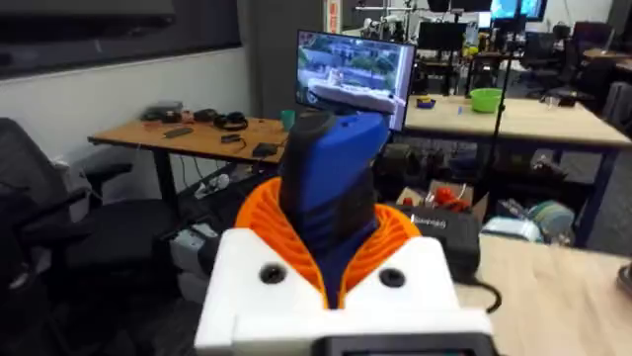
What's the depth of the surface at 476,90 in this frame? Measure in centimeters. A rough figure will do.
Approx. 247 cm
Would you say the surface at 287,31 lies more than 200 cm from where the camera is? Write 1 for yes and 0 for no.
1
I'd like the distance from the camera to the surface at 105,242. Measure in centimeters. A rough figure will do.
Approx. 153 cm
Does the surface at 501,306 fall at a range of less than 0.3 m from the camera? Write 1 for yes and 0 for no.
0
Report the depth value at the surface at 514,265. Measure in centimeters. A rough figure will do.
Approx. 80 cm
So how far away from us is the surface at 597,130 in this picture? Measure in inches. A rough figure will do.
Approx. 81 in
